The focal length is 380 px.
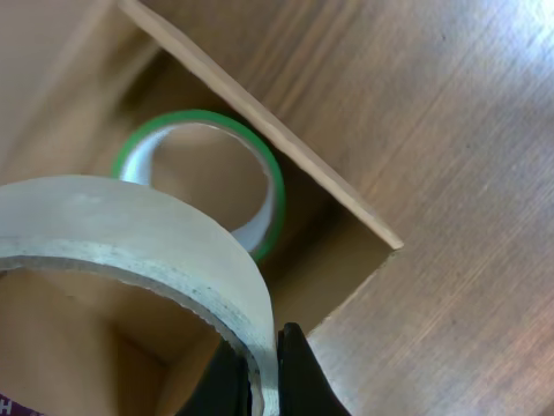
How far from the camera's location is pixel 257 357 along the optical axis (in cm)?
7.8

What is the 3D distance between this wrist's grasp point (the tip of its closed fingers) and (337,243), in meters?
0.12

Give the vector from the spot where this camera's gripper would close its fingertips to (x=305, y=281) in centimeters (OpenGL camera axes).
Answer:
(1.9, -0.7, -11.3)

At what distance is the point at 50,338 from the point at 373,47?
257mm

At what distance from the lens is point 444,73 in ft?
0.73

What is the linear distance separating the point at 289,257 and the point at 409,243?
0.268 feet

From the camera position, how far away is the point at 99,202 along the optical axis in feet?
0.25

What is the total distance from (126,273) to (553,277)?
0.985ft

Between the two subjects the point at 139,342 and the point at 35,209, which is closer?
the point at 35,209

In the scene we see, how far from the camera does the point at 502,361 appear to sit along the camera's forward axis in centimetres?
28.6

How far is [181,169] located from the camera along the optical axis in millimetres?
236

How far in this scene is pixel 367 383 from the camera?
0.29 m

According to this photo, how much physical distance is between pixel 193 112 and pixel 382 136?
0.12 m

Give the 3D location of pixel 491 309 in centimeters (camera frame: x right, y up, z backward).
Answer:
(15.4, -7.3, -27.2)

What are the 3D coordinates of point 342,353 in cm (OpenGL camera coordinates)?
(4.8, -10.8, -28.0)

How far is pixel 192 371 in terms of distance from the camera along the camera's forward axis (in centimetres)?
25.5

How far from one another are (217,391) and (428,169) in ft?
0.70

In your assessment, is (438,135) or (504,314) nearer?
(438,135)

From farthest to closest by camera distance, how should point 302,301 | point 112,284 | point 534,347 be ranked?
point 534,347 → point 112,284 → point 302,301

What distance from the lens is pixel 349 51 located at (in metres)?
0.22

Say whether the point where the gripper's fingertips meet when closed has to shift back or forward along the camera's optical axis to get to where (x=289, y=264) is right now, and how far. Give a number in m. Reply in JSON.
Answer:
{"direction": "forward", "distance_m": 0.154}

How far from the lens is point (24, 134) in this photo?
227 millimetres

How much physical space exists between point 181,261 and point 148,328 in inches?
8.89

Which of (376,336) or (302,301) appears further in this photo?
(376,336)

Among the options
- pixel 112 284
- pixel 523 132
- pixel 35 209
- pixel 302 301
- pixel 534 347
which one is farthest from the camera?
pixel 534 347

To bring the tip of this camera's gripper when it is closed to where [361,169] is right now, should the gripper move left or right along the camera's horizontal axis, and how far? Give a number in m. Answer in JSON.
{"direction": "right", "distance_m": 0.057}

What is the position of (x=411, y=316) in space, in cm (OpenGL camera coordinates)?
(9.7, -7.8, -27.2)
